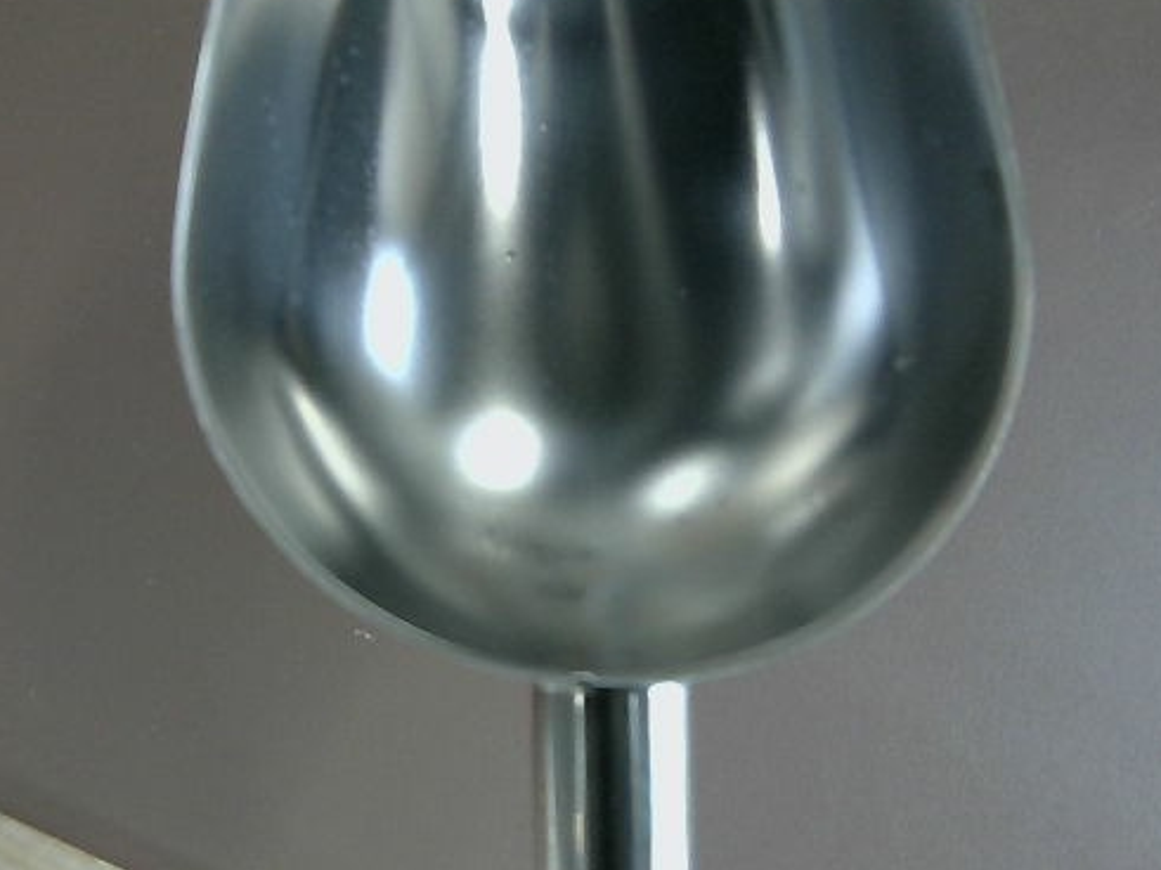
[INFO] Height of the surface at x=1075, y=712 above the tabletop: 0.0 cm
